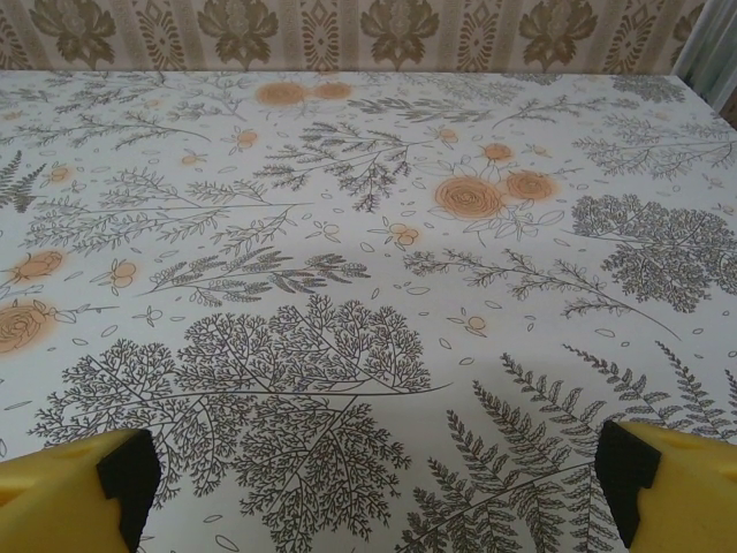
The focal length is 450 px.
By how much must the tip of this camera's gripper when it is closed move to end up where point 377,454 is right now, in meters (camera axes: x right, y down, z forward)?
(0.001, 0.031, 0.074)

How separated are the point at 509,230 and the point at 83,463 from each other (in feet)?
0.73

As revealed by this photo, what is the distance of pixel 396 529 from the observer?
0.15 m

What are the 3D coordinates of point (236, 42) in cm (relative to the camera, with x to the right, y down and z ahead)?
(-12.2, -21.1, 40.2)

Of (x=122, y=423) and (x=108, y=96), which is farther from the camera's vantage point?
(x=108, y=96)

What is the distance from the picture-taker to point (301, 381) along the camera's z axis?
186mm

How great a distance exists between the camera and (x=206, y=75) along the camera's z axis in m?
0.37

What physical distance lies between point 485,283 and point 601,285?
59 mm

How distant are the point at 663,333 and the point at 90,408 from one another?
25.0 cm

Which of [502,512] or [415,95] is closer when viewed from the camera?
[502,512]

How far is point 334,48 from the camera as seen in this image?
1.341 feet

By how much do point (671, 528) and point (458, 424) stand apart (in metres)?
0.10

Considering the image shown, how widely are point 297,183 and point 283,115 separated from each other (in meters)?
0.08

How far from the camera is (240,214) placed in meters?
0.26

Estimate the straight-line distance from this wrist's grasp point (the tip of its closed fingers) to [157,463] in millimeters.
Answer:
47

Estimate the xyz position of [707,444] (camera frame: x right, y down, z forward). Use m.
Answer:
(0.058, 0.029, 0.077)

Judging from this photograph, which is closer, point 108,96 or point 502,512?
point 502,512

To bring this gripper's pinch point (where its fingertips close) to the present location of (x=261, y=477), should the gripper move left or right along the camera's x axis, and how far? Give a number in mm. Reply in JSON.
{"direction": "left", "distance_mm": 41}

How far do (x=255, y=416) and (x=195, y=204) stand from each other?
0.463 feet

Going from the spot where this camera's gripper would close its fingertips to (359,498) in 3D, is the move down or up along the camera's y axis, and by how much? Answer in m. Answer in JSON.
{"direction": "down", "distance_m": 0.042}

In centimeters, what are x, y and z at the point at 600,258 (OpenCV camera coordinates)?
(12.2, -0.9, 23.8)

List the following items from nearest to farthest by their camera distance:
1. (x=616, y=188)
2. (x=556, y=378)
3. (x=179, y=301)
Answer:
(x=556, y=378)
(x=179, y=301)
(x=616, y=188)

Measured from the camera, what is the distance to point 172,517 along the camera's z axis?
15.1cm

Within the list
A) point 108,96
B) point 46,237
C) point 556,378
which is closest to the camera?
point 556,378

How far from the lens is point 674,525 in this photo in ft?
0.24

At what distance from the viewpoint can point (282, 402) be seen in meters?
0.18

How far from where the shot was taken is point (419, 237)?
0.25m
